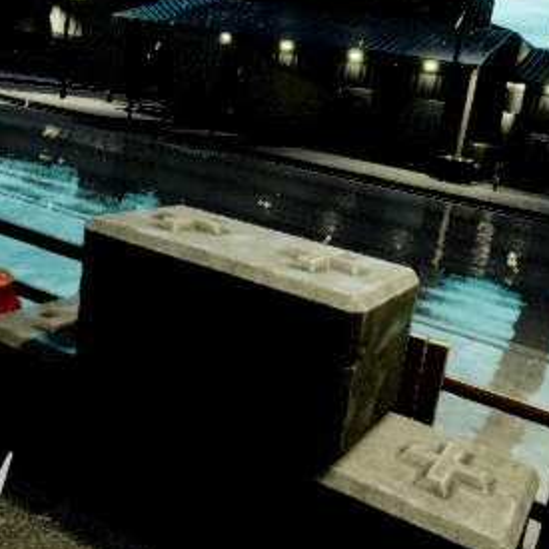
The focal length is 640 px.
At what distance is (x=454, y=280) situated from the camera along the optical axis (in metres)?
12.3

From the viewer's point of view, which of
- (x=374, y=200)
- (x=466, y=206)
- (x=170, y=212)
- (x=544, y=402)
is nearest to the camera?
(x=170, y=212)

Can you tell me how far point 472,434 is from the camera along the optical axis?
19.1 feet

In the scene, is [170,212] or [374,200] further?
[374,200]

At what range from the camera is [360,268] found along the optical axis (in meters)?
3.74

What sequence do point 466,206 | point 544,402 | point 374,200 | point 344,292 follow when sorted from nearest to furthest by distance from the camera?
point 344,292 < point 544,402 < point 374,200 < point 466,206

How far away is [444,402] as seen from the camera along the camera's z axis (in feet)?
21.0

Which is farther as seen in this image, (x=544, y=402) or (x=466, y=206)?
(x=466, y=206)

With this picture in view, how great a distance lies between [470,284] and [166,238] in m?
9.37

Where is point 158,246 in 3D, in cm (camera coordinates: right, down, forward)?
(-66, -17, 390)

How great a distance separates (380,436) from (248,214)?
12051 mm

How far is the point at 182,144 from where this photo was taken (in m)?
28.5

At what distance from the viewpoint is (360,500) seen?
342 cm

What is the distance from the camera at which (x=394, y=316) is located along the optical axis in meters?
3.73

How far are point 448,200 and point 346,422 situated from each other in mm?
21212

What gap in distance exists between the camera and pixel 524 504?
11.4 ft

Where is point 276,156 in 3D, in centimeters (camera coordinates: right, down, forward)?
(25, -512, 2759)

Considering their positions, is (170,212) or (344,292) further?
(170,212)

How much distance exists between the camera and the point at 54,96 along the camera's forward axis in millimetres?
41142

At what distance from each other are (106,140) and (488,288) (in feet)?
59.5

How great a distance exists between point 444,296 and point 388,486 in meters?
8.06

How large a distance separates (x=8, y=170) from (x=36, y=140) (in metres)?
6.49

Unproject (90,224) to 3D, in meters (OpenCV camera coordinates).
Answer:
(-1.12, -0.32, 4.17)
